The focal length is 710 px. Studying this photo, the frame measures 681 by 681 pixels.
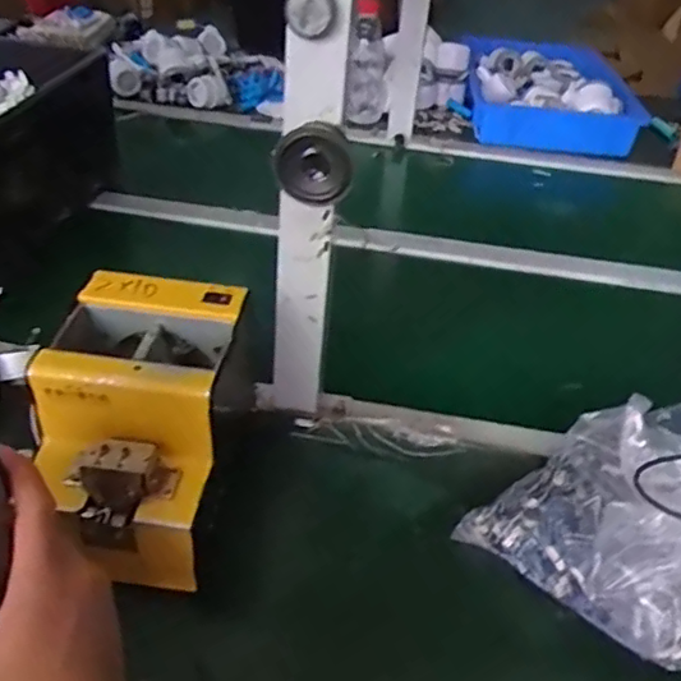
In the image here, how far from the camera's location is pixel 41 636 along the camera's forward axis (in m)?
0.357

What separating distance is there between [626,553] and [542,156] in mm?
880

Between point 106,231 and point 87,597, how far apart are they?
2.333 ft

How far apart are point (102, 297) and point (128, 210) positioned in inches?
20.28

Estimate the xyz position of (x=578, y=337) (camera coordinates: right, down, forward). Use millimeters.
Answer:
(304, -3, 915)

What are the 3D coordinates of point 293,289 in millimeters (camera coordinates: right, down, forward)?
(-38, -41, 568)

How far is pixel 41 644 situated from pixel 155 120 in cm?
108.6

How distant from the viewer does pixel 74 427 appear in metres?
0.492

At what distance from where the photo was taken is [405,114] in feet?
3.797

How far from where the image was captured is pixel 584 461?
55.2cm

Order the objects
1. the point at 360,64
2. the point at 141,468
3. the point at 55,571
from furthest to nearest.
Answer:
the point at 360,64
the point at 141,468
the point at 55,571

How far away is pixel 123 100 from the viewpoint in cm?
132.2

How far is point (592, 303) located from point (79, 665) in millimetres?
743

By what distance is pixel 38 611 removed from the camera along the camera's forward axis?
1.183ft

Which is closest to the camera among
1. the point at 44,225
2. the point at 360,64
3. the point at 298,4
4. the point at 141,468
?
the point at 298,4

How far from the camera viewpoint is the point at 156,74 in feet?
4.213

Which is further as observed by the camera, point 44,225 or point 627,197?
point 627,197

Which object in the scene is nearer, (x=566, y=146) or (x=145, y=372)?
(x=145, y=372)

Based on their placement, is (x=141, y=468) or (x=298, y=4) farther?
(x=141, y=468)

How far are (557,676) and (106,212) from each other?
0.781 metres

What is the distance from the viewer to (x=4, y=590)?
363 mm

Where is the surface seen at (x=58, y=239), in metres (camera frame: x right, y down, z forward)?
(-0.387, -0.138, 0.977)

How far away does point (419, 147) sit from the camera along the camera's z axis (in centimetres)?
118.6
